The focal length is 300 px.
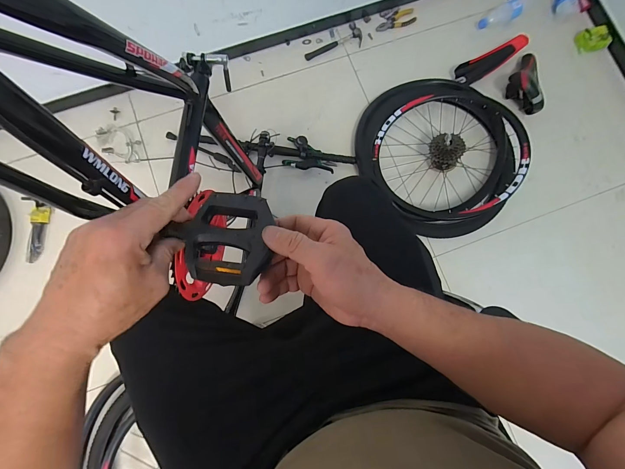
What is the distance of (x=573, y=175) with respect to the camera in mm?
1022

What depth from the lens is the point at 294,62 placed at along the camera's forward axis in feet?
3.483

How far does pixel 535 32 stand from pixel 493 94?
10.21 inches

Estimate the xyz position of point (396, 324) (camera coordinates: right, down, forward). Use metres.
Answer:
(0.076, 0.081, 0.272)

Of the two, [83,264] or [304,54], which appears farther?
[304,54]

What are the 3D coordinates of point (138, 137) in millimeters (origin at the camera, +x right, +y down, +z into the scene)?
(-588, -329, 1012)

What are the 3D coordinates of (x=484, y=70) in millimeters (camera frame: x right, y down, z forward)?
(595, -566, 1035)

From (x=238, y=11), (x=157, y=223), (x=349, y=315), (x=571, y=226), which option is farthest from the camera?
(x=571, y=226)

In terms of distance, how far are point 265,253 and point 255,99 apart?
898 millimetres

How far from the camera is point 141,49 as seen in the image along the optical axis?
24.7 cm

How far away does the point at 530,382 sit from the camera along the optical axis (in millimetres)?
246

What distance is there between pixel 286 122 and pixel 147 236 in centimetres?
89.2

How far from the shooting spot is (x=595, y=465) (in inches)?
9.25

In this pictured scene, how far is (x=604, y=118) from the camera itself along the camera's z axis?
93.4 centimetres

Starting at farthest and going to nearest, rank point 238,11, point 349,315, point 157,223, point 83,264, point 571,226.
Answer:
point 571,226, point 238,11, point 349,315, point 157,223, point 83,264

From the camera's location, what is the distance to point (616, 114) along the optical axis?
0.910m

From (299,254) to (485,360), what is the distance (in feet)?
0.615

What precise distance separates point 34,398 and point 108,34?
26.0 centimetres

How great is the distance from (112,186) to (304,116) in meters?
0.897

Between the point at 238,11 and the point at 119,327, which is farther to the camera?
the point at 238,11

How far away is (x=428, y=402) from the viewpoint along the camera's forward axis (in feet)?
1.169

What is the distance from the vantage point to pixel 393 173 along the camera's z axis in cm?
99.8

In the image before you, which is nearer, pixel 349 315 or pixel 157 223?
pixel 157 223
